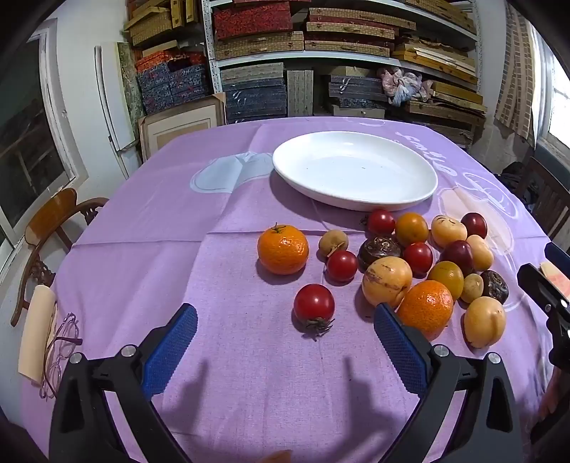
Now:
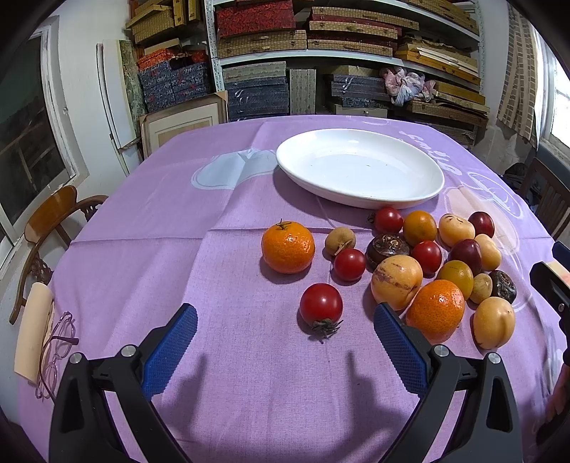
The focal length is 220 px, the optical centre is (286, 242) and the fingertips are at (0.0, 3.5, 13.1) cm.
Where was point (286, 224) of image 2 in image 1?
[280, 228]
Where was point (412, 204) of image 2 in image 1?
[405, 206]
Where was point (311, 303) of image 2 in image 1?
[304, 303]
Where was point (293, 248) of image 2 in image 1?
[287, 251]
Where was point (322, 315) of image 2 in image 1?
[315, 314]
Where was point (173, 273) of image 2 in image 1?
[173, 275]
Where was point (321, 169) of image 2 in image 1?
[316, 172]
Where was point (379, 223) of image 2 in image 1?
[372, 225]
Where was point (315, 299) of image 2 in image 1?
[307, 299]
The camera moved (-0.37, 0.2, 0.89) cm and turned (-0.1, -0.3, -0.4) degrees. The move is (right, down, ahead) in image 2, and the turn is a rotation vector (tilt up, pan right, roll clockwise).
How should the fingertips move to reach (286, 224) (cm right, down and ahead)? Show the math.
Match in image 1: (280, 228)
Lens distortion: small
Without the rotation = (280, 228) rotated by (0.1, 0.3, 0.4) degrees = (281, 228)
Disparity in x = 281 − 286 = -5 px, too small to triangulate
Depth by eye ≈ 18.4 cm
Right of the camera = (x − centre x) × depth ÷ focal length = (286 − 286) × 18.4 ÷ 220 = 0.0 cm
Down from the camera = (y − centre y) × depth ÷ focal length = (224 − 242) × 18.4 ÷ 220 = -1.5 cm
From the fingertips = (right, down, depth) − fingertips = (0.0, -1.5, 18.4) − (0.0, 3.5, 13.1) = (0.0, -5.0, 5.3) cm
Would closing now pinch that exact spot? no
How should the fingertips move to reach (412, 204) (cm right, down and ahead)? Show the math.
Match in image 1: (405, 206)
Lens distortion: too large to triangulate
Depth by eye ≈ 21.6 cm
Right of the camera ≈ 14.3 cm
Down from the camera ≈ -4.3 cm
From the fingertips = (right, down, depth) − fingertips = (14.3, -4.3, 21.6) − (0.0, 3.5, 13.1) = (14.3, -7.8, 8.5) cm
Would closing now pinch that exact spot? no
